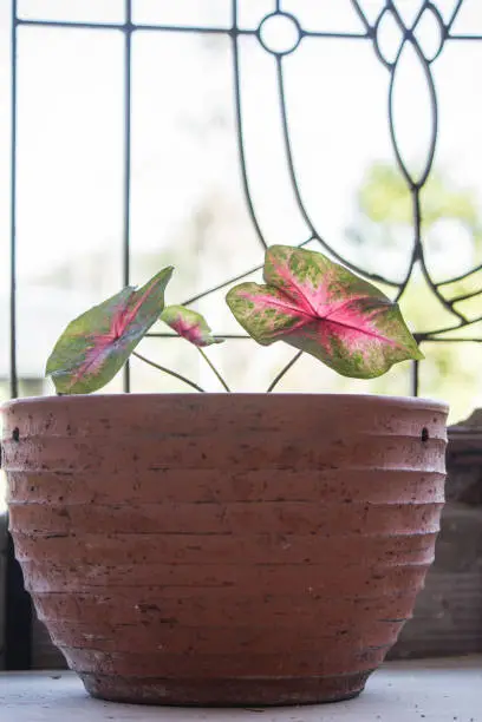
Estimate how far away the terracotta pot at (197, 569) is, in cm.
127.9
